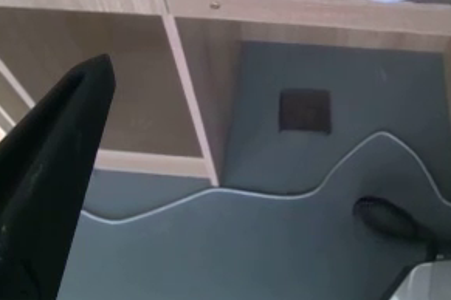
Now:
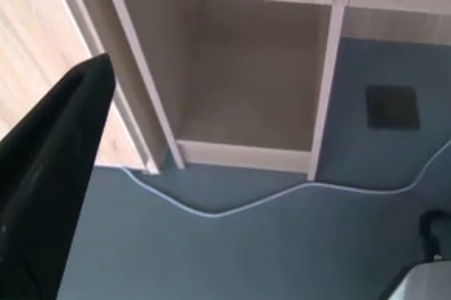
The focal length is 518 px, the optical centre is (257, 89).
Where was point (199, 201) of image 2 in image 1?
[98, 208]
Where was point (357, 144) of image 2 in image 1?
[264, 149]
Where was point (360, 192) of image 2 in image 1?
[263, 197]
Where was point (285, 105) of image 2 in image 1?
[184, 112]
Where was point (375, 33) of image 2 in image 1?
[292, 37]
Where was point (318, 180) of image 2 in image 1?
[222, 185]
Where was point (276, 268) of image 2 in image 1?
[172, 274]
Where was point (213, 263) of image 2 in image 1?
[109, 270]
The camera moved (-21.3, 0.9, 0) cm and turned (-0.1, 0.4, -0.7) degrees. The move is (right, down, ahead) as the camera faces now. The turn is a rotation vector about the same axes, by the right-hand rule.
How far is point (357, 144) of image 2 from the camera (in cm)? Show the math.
In image 1: (264, 149)
Lens distortion: small
Without the rotation = (264, 149) rotated by (0.1, -0.4, 0.7) degrees = (260, 148)
Disparity in x = 260 - 357 = -97 px
Pixels from centre = 260 - 257 = 3 px
Depth = (focal length * move right - pixels from centre * move ahead) / disparity = (518 * (-21.3) - 3 * 0) / (-97) = (-11033.4 - 0) / (-97) = -11033.4 / (-97) = 113.7 cm
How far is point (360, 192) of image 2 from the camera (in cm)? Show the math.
In image 1: (263, 197)
Lens distortion: small
Without the rotation = (263, 197) rotated by (0.1, -0.4, 0.7) degrees = (258, 196)
Disparity in x = 258 - 360 = -102 px
Pixels from centre = 258 - 257 = 1 px
Depth = (focal length * move right - pixels from centre * move ahead) / disparity = (518 * (-21.3) - 1 * 0) / (-102) = (-11033.4 - 0) / (-102) = -11033.4 / (-102) = 108.2 cm
